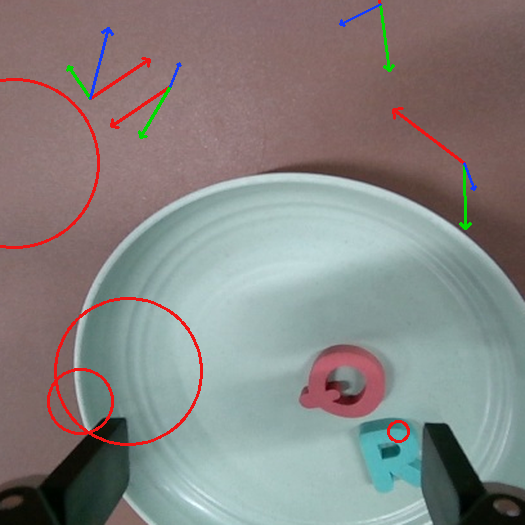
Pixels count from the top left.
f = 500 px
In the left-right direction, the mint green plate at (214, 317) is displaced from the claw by 3 cm left.
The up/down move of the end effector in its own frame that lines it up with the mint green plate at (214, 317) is 3 cm up.
